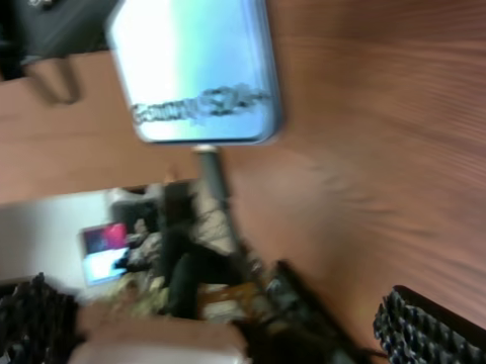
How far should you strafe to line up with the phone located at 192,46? left 1.1 centimetres
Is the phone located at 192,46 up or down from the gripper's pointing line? up
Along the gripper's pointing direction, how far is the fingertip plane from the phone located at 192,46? 4.3 centimetres
